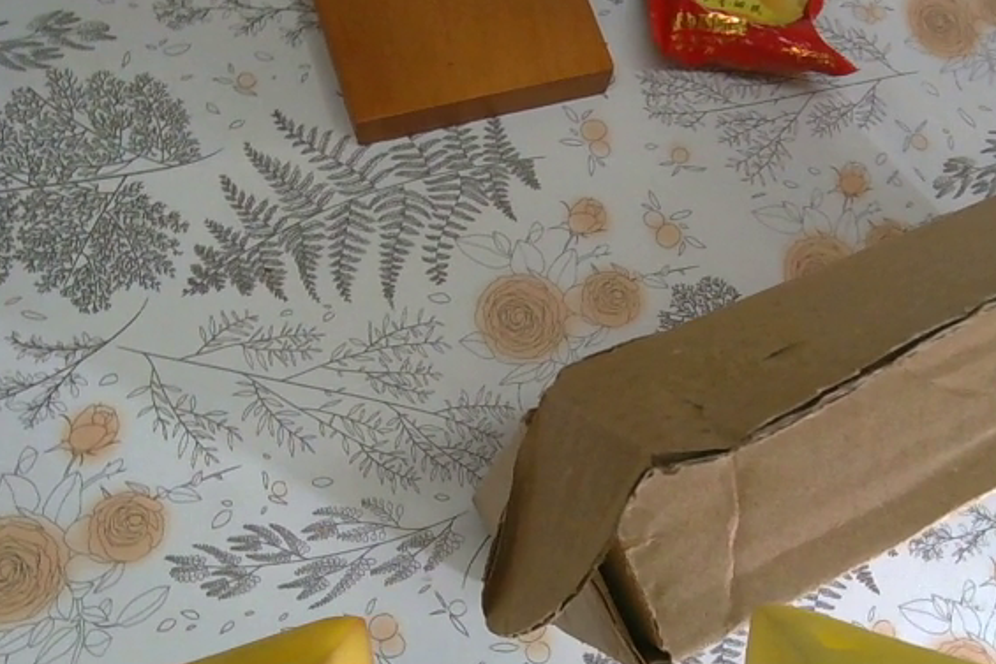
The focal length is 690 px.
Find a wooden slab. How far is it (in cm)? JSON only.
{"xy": [432, 50], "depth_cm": 29.7}
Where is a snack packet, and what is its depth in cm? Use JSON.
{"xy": [727, 20], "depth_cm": 31.6}
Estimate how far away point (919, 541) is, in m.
0.309
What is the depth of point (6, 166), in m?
0.275
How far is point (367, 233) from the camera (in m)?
0.295
